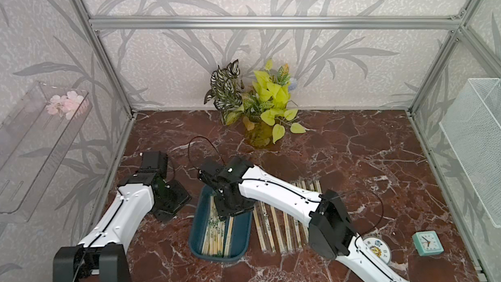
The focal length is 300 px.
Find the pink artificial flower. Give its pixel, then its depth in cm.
(72, 106), 77.0 cm
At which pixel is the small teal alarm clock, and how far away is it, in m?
(427, 243), 0.862 m
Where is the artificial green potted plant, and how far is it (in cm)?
(262, 108), 92.9 cm
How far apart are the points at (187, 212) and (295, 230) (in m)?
0.339
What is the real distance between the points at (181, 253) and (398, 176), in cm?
75.0
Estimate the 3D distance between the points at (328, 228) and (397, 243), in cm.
42.5
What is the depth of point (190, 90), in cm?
121.0
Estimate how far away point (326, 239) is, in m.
0.582
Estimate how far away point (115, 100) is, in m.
1.169
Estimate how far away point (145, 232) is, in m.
0.908
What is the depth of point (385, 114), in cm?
122.2
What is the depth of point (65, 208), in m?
0.881
